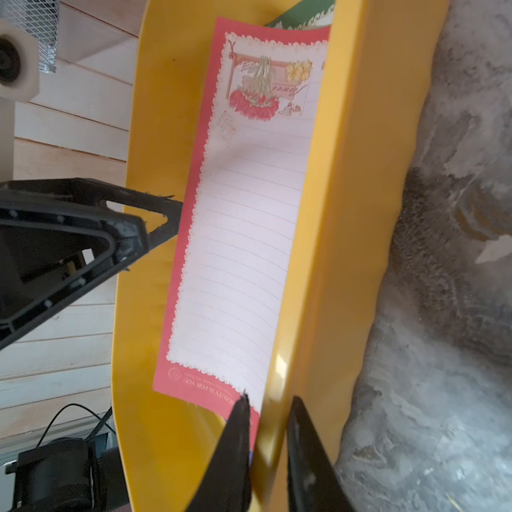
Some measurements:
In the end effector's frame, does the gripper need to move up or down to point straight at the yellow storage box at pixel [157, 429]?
Down
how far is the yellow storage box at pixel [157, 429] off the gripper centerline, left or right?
Left: 10 cm
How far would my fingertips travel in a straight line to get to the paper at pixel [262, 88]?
15 cm
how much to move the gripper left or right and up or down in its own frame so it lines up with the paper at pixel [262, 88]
Left: 1 cm, up: 9 cm
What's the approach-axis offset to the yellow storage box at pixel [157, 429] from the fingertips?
10 cm
